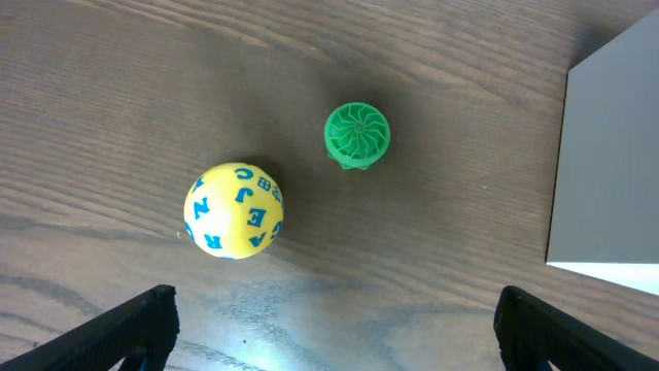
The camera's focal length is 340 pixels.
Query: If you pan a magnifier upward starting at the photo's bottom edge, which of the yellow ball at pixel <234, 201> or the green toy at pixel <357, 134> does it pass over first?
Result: The yellow ball.
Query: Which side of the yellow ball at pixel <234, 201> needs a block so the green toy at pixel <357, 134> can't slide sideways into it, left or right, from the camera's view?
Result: Right.
